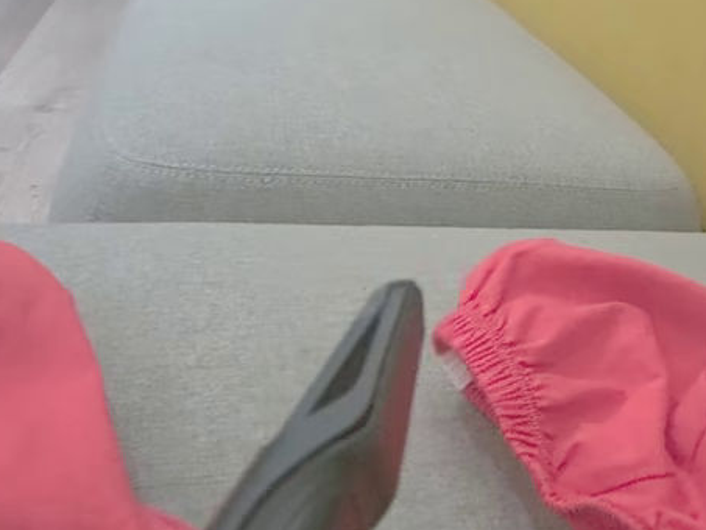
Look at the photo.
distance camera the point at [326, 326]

363 millimeters

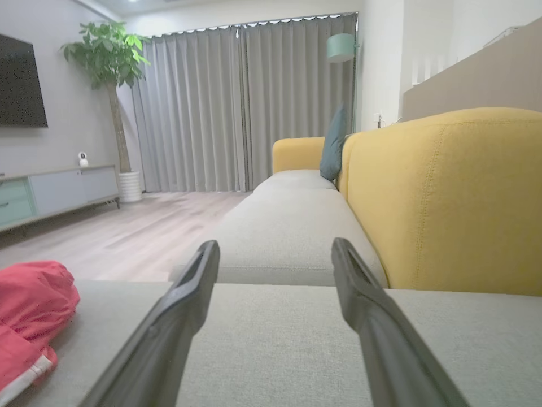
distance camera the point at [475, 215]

516 millimeters

